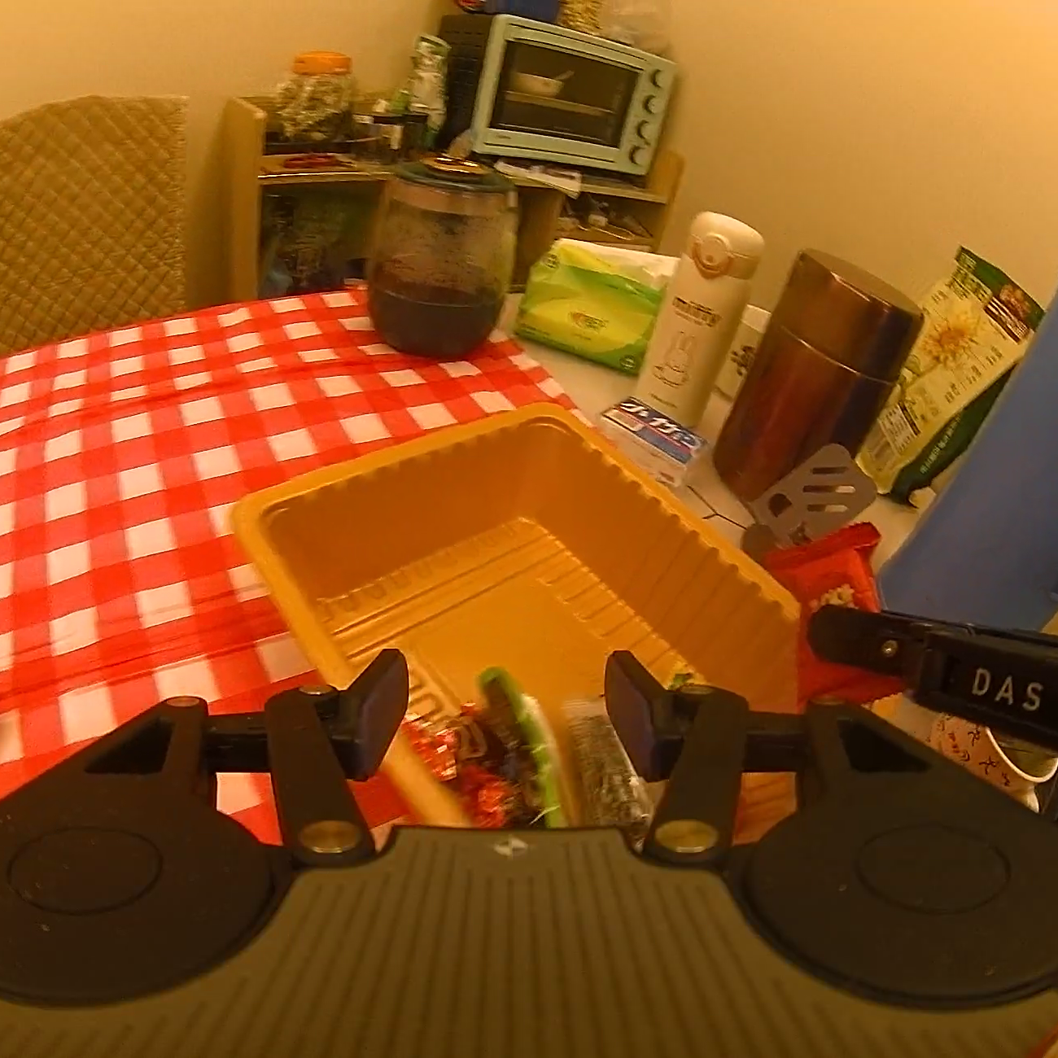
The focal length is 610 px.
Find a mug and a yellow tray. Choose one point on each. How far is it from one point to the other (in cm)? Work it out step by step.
Mug: pixel (993, 762), depth ≈ 23.1 cm
Yellow tray: pixel (509, 541), depth ≈ 37.1 cm
Difference across the image ≈ 29.0 cm
Depth difference = 37.1 - 23.1 = 14.0 cm
Total distance = sqrt(difference across the image^2 + depth difference^2) = sqrt(29.0^2 + 14.0^2) = 32.2 cm
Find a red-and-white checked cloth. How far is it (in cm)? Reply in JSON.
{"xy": [57, 490], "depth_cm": 32.0}
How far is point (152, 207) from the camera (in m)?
0.832
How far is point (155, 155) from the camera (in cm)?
78.0
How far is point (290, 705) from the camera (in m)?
0.094
